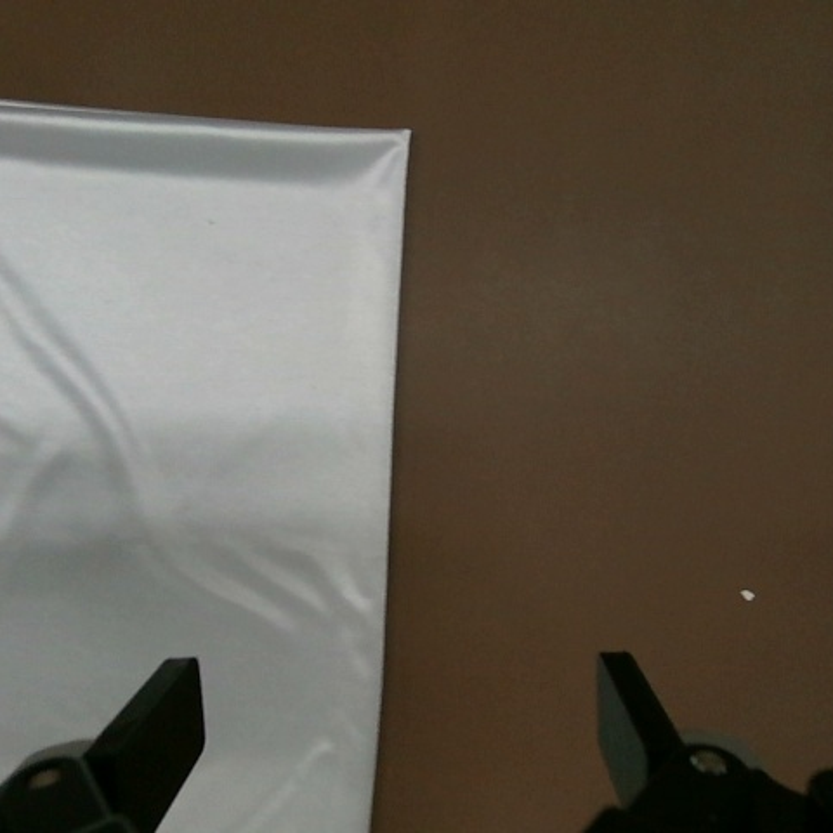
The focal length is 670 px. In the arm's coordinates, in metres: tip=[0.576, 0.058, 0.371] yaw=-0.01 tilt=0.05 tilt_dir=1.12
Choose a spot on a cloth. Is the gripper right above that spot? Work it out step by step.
Cloth: pixel (143, 304)
Spot straight below the gripper: (418, 462)
Gap right in the image ≈ -0.211 m
Gap up in the image ≈ 0.126 m
Image right, in the arm's axes = (cos(yaw), sin(yaw)) = (cos(-0.01), sin(-0.01)) = (1.000, -0.010)
Image up, in the arm's axes = (-sin(yaw), cos(yaw)) = (0.010, 1.000)
Move = gap right × image right + gap up × image up = -0.211 × (1.000, -0.010) + 0.126 × (0.010, 1.000) = (-0.210, 0.128) m
New position = tip + move = (0.576, 0.058) + (-0.210, 0.128) = (0.366, 0.186) m
Length of the move = √((-0.210)² + 0.128²) = 0.246 m
Lined up (within 0.02 m)? 0.246 ≥ 0.02, so no
